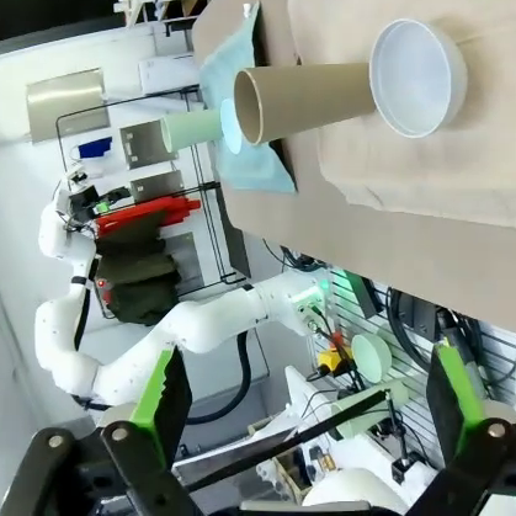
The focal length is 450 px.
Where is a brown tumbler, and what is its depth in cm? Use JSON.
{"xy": [307, 97], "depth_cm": 47.8}
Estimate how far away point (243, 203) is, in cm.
113.8
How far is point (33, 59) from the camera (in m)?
3.439
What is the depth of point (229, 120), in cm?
87.8
